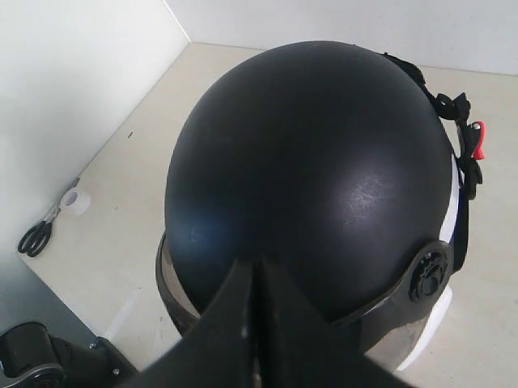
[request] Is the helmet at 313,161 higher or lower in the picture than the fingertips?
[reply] The helmet at 313,161 is higher in the picture.
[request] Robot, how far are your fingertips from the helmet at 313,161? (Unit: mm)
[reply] 117 millimetres away.
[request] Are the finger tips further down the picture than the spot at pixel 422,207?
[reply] Yes.
